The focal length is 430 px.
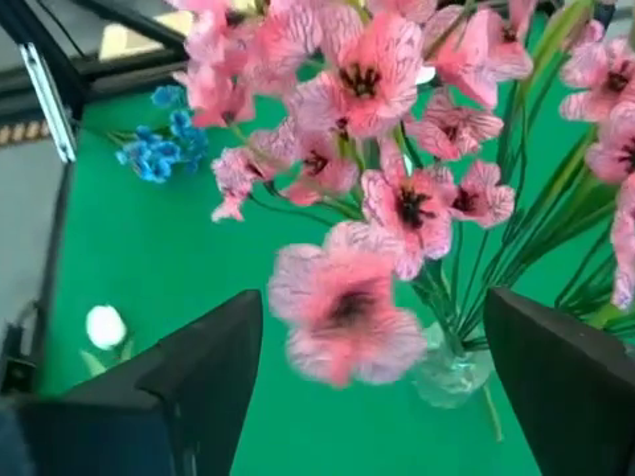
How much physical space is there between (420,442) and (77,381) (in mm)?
366

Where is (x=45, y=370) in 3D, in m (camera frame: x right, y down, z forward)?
(-0.297, 0.146, 0.475)

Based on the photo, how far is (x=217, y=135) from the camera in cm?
60.9

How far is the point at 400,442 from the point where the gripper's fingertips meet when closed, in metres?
0.340

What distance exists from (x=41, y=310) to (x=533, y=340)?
1.849 ft

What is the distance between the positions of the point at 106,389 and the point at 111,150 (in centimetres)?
65.4

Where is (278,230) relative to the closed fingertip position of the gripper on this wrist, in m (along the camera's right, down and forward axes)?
(-0.061, -0.027, 0.422)

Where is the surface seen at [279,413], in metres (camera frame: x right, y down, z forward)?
(-0.037, 0.174, 0.426)

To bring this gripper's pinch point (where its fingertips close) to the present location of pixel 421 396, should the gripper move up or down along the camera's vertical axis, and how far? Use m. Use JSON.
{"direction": "down", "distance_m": 0.136}

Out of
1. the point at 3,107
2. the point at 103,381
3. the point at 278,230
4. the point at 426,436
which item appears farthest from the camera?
the point at 3,107

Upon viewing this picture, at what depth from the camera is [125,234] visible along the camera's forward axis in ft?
1.826

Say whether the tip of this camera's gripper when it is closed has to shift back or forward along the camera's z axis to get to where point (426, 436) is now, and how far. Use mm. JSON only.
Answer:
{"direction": "forward", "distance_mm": 285}

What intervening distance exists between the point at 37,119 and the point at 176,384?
0.776m

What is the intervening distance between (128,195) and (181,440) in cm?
58.3

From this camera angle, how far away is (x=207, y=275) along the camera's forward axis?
1.684ft

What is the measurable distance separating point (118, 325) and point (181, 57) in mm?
431

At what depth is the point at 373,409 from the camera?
1.359 feet

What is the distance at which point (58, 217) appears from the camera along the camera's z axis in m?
0.585

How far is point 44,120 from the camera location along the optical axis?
0.674 meters

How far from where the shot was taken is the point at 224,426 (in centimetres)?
7.9

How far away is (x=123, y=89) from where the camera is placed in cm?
67.0

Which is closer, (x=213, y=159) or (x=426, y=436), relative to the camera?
(x=426, y=436)

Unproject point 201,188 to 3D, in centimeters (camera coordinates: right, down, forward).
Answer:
(-15.4, -6.6, 57.6)

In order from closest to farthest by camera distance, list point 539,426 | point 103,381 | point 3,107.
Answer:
point 103,381, point 539,426, point 3,107

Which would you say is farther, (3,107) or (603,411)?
(3,107)

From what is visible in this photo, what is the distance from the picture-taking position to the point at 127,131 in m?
0.640

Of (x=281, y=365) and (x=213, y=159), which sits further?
(x=213, y=159)
